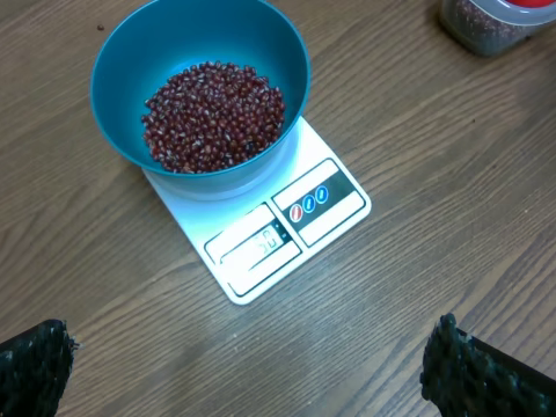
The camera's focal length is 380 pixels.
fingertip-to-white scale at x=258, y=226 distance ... 0.236 metres
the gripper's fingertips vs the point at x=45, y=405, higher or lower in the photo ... higher
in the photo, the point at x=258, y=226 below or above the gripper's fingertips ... above
